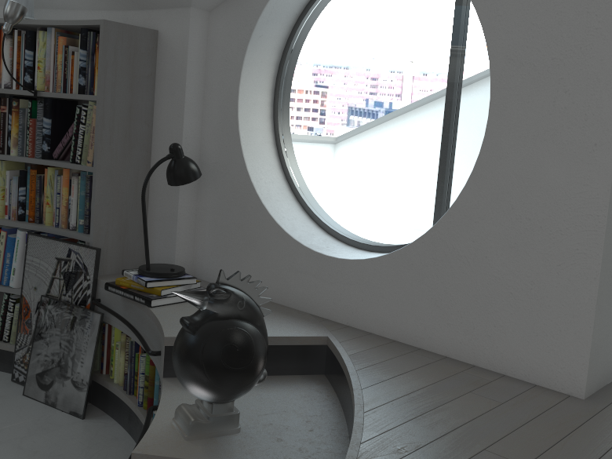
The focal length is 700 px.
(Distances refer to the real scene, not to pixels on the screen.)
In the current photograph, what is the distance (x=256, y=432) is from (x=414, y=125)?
2121 centimetres

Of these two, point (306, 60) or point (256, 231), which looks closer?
point (256, 231)

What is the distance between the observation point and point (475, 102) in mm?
38545

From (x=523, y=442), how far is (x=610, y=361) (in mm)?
789

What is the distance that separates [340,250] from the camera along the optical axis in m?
3.42

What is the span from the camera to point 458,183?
39153 mm

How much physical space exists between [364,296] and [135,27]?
6.33 feet

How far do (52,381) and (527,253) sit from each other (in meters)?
2.61

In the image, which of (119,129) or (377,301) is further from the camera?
(119,129)

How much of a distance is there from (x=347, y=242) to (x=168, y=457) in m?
1.59

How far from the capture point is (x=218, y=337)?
2320 millimetres

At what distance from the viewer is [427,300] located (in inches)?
116

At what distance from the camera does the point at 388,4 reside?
32382 millimetres

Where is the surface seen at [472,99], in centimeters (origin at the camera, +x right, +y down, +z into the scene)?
(940, -734, 3857)

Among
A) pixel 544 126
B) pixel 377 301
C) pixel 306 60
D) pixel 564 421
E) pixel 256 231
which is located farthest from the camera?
pixel 306 60

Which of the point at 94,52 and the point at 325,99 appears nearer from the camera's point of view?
the point at 94,52

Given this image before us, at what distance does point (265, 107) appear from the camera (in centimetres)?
381

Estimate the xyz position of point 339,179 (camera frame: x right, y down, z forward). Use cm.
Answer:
(114, -171, 2363)

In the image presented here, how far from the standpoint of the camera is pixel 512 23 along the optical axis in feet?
8.55

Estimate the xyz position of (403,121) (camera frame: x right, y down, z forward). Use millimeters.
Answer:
(3263, -3616, 22990)

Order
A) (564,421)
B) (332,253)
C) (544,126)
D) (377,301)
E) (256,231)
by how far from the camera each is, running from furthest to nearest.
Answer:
(256,231) → (332,253) → (377,301) → (544,126) → (564,421)

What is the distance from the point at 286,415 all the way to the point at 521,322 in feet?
3.15

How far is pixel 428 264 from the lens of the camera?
2.92 metres
